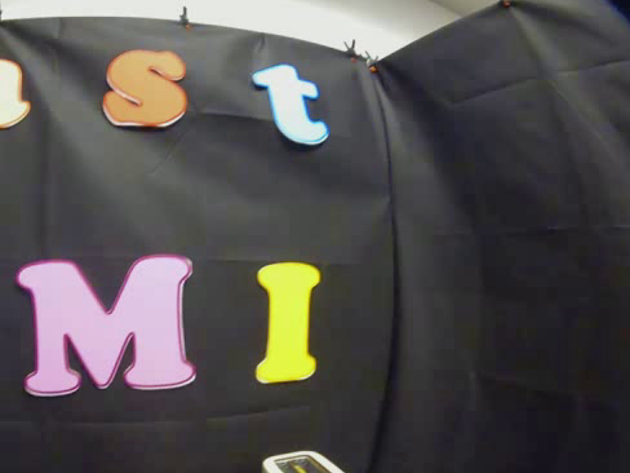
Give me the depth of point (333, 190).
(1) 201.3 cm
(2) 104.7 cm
2
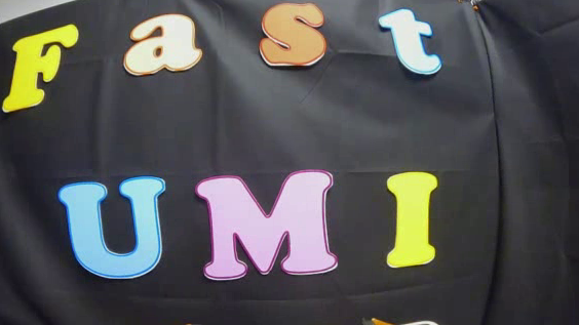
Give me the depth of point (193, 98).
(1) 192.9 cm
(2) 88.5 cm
2
